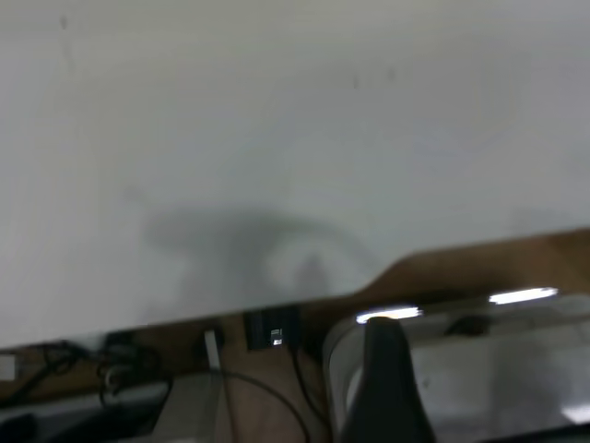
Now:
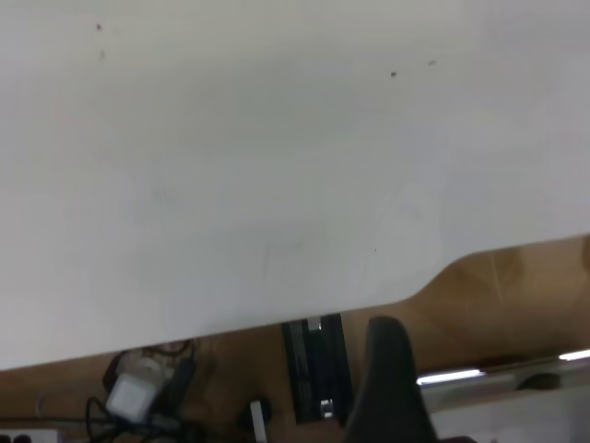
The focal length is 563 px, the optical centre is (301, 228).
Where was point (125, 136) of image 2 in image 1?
[88, 128]
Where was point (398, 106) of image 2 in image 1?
[355, 109]
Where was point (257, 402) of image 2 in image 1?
[211, 331]
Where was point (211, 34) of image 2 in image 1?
[173, 26]
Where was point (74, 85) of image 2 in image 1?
[33, 74]
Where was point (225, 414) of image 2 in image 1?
[180, 342]
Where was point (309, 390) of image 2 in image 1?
[260, 323]
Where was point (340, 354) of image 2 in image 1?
hidden
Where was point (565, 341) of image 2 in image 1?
[498, 279]
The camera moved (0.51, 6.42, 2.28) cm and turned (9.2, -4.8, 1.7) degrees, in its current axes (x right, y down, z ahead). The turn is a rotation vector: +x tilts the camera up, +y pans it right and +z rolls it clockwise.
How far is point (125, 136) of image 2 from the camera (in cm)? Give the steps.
In image 1: (88, 128)
Lens distortion: small
With the camera's turn undone = (88, 128) rotated by (-9.2, 4.8, -1.7) degrees = (142, 226)
Shift in y = 226 − 136 = 90 px
Pixels from centre = 226 − 228 = -2 px
Depth = (focal length × move down − pixels from centre × move ahead) / shift = (563 × 6.42 − (-2) × 2.28) / 90 = (3614.46 − (-4.56)) / 90 = 3619.02 / 90 = 40.2 cm
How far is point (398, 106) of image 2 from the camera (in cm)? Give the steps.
In image 1: (355, 109)
Lens distortion: small
With the camera's turn undone = (355, 109) rotated by (-9.2, 4.8, -1.7) degrees = (399, 198)
Shift in y = 198 − 106 = 92 px
Pixels from centre = 198 − 228 = -30 px
Depth = (focal length × move down − pixels from centre × move ahead) / shift = (563 × 6.42 − (-30) × 2.28) / 92 = (3614.46 − (-68.4)) / 92 = 3682.86 / 92 = 40.0 cm
